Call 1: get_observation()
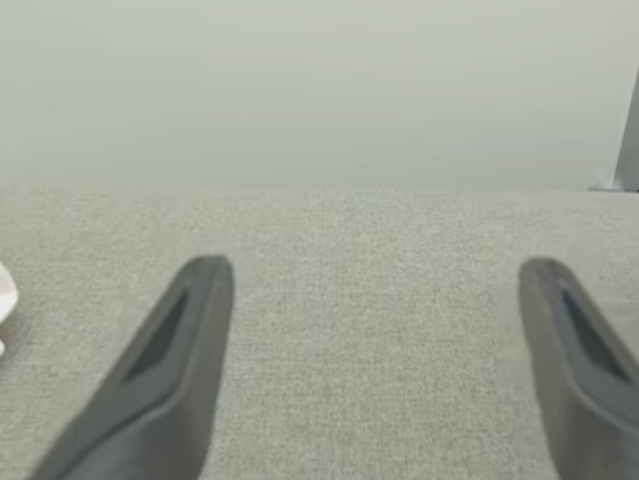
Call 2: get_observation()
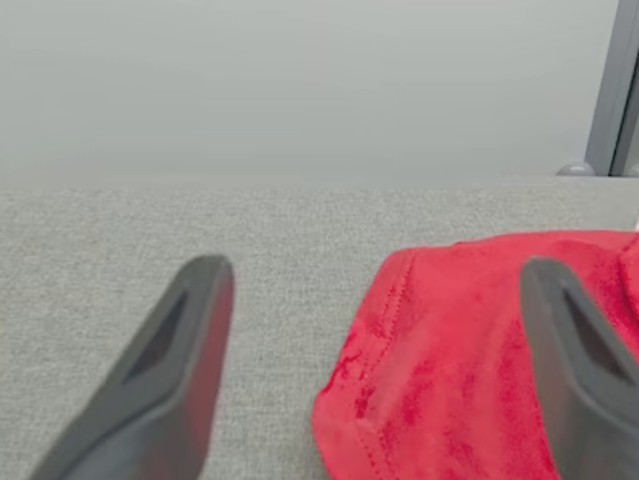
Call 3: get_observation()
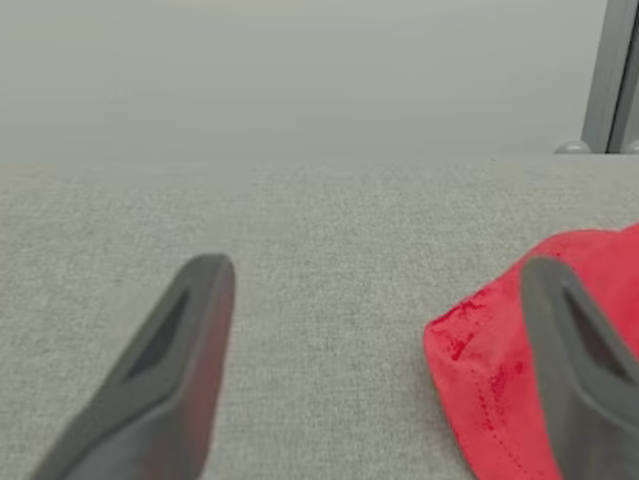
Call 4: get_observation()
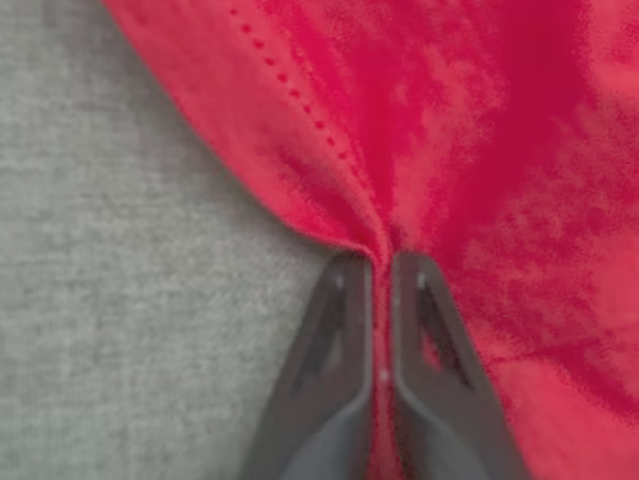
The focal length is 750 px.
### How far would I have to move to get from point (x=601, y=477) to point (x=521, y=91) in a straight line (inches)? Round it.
about 2 inches

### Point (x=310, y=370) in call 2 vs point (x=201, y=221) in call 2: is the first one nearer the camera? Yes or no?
yes

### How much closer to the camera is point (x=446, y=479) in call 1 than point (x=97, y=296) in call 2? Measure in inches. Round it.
3 inches

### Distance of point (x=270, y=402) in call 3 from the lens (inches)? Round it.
about 10 inches

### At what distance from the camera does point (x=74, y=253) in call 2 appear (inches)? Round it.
about 13 inches

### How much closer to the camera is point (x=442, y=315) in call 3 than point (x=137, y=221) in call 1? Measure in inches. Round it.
5 inches

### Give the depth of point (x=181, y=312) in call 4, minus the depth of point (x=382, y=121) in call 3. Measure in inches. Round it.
-25 inches

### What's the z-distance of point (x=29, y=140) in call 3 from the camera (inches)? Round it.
about 29 inches

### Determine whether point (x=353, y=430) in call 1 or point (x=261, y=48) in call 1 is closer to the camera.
point (x=353, y=430) in call 1

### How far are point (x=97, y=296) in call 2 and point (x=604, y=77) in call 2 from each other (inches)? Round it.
about 21 inches

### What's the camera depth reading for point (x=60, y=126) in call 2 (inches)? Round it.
about 29 inches

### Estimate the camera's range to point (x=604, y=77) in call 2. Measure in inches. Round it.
about 27 inches

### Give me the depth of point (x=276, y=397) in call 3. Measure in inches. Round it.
about 10 inches

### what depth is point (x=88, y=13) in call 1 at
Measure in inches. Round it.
about 28 inches

